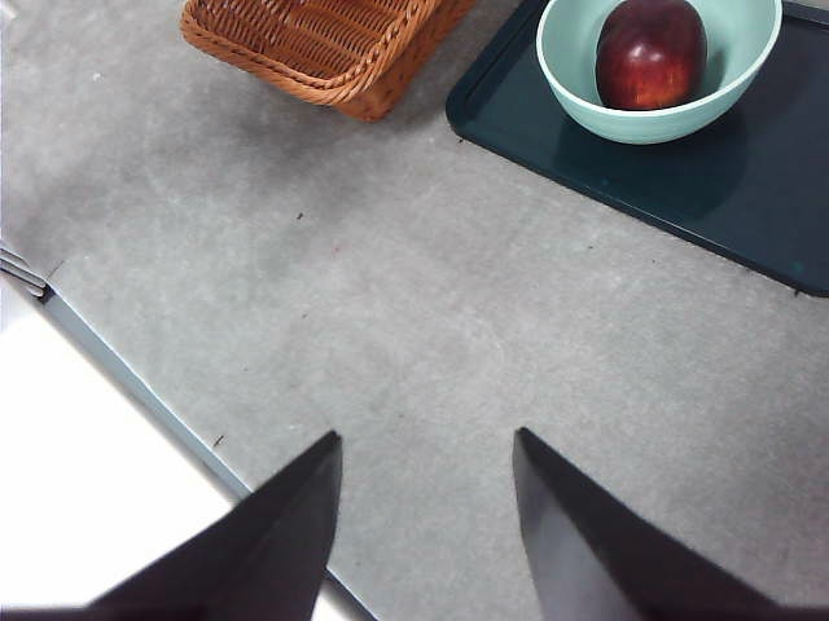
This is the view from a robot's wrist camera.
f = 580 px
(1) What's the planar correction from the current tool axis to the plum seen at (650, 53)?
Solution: Right: 0.116 metres; up: 0.086 metres.
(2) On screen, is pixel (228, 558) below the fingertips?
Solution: Yes.
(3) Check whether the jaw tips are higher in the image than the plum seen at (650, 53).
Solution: No.
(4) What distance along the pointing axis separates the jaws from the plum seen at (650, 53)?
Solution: 0.225 metres.
